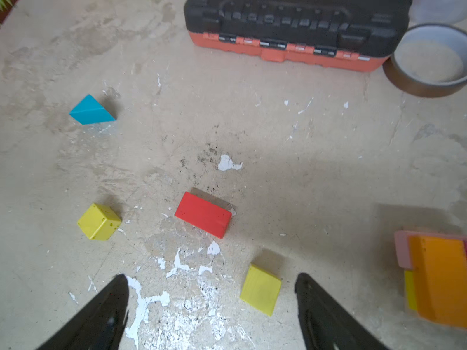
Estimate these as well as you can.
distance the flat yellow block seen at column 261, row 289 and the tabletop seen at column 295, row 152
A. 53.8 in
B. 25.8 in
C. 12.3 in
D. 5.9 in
D
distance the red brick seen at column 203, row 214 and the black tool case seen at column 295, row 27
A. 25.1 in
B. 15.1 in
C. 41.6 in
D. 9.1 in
D
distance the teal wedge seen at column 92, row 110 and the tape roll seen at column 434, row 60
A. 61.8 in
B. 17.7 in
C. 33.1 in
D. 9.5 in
B
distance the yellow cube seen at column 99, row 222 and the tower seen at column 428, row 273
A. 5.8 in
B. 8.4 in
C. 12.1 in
C
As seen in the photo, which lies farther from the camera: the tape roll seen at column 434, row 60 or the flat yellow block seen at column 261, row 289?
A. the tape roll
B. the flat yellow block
A
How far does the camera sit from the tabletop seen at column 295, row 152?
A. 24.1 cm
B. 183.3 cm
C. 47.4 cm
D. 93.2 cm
A
